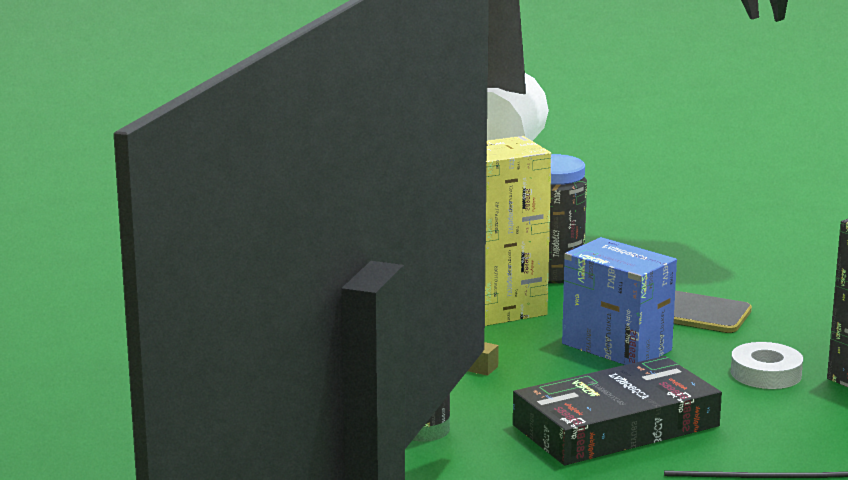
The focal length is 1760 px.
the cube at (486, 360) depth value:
1.72 m
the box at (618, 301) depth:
1.73 m
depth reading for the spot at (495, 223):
1.80 m
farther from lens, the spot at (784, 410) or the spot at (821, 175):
the spot at (821, 175)
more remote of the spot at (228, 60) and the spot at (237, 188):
the spot at (228, 60)
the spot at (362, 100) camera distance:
1.19 m
